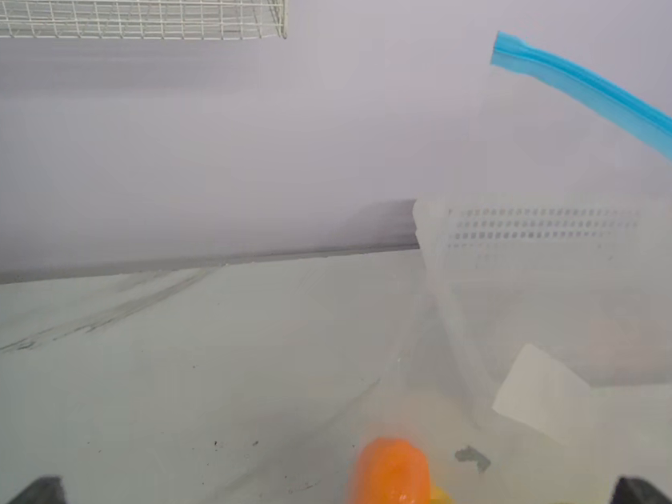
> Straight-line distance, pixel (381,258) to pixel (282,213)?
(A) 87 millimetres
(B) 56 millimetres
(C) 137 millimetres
(C)
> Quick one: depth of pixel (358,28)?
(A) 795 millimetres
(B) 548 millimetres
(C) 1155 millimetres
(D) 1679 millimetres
(B)
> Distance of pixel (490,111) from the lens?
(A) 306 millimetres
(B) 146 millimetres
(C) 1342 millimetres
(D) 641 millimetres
(D)
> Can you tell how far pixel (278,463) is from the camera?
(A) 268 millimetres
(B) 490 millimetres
(B)
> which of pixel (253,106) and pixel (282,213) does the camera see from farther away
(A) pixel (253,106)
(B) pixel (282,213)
(B)
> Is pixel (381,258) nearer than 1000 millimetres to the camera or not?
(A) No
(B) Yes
(B)
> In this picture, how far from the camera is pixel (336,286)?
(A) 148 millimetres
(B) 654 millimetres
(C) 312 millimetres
(B)
